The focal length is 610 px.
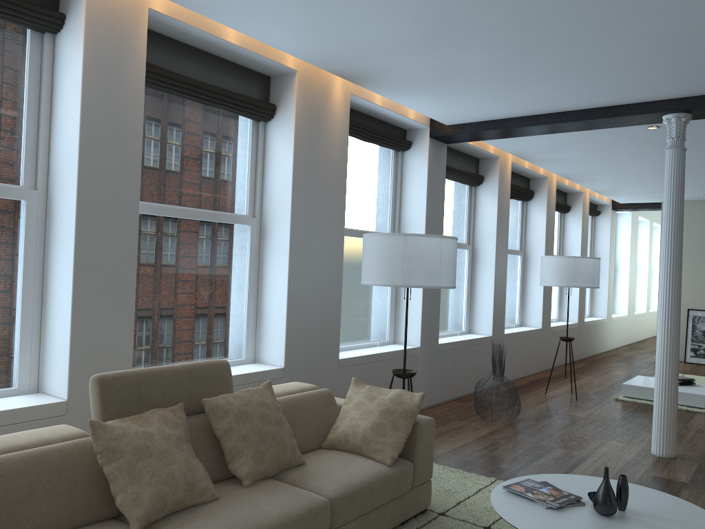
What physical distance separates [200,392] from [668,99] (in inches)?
174

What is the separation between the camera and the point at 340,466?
3.32 m

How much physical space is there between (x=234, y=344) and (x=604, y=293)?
32.2 feet

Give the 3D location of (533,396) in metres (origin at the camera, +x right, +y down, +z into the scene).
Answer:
(2.22, 1.62, 7.48)

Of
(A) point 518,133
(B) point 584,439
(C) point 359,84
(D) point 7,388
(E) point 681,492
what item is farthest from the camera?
(A) point 518,133

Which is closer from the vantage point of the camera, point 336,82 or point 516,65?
point 516,65

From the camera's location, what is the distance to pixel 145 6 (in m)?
3.69

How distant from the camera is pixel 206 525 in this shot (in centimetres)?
251

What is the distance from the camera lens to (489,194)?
8.00 metres

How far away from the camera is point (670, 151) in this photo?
5189 mm

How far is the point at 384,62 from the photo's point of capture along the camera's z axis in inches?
177

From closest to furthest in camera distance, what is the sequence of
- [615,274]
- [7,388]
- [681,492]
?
[7,388]
[681,492]
[615,274]

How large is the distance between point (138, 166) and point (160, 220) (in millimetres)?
611

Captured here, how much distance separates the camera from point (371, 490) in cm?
317

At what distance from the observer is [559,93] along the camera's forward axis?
5063mm

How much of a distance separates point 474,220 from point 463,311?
4.00 ft

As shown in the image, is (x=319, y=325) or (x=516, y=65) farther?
(x=319, y=325)

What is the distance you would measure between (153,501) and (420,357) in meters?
4.23

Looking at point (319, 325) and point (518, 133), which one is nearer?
point (319, 325)

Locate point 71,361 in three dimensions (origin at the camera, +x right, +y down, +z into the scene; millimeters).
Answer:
(-1559, 540, 3385)

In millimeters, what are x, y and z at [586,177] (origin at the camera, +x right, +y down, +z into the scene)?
(3533, -1316, 9229)

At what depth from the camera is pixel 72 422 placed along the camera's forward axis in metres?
3.40

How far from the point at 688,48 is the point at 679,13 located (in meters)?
0.61
